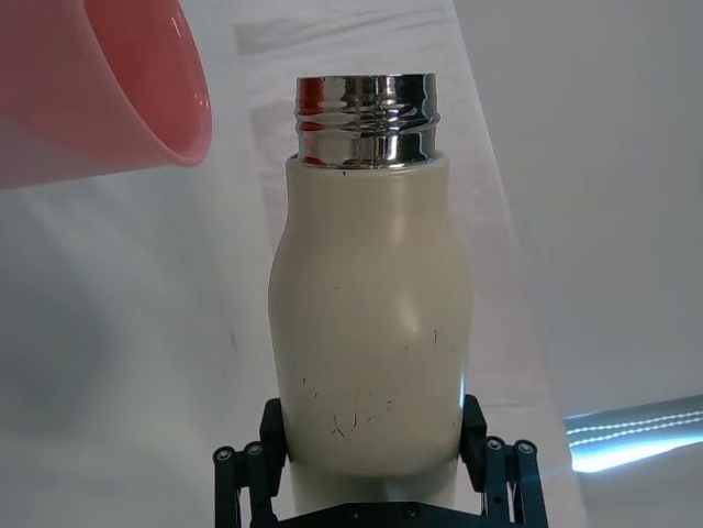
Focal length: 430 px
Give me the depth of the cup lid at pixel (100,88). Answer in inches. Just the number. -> 3.7
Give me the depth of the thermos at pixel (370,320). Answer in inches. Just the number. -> 4.5
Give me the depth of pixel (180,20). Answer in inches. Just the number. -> 5.5
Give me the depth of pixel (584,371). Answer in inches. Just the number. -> 24.2
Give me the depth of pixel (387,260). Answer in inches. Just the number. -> 4.4
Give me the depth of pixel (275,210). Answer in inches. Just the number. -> 22.9
